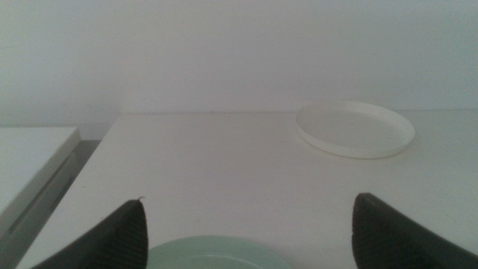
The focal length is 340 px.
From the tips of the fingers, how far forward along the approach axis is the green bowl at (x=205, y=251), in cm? 17.1 cm
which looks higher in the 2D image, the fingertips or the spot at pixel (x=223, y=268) The fingertips
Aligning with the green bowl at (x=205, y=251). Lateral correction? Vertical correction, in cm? Left by 3.7 cm; down by 15.5 cm
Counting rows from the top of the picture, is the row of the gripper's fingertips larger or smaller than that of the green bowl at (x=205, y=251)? Smaller
